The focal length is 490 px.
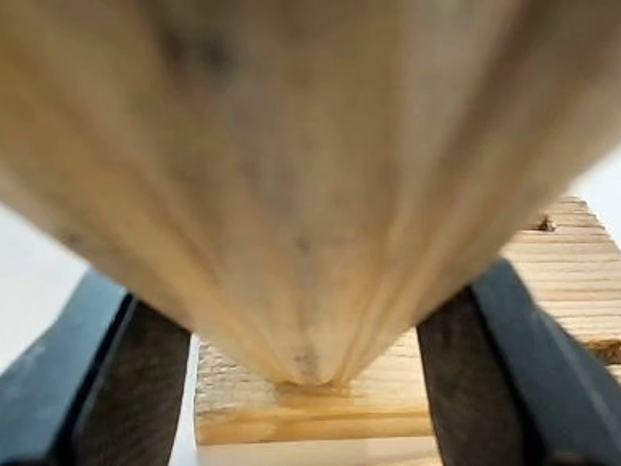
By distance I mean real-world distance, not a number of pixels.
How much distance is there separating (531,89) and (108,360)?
5.8cm

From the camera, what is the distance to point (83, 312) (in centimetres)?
6.9

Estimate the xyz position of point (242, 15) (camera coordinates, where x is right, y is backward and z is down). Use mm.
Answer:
(-5, -37, -17)

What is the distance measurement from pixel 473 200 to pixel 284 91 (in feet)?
0.08

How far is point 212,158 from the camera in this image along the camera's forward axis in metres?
0.05

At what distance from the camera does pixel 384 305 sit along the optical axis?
7.2 centimetres

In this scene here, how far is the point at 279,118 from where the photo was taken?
0.146 ft

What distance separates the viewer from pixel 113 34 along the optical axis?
39mm

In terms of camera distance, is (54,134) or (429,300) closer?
(54,134)

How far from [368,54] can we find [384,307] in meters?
0.04

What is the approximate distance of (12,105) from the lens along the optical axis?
1.68 inches

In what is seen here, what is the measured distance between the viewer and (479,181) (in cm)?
5.2

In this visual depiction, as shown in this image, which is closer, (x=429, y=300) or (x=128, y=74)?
(x=128, y=74)

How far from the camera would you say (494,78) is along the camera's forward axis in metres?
0.04

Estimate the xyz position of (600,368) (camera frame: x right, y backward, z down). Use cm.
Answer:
(3.6, -6.1, 1.7)

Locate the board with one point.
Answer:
(618, 310)

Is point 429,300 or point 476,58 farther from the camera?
point 429,300

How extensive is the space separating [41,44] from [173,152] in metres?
0.01
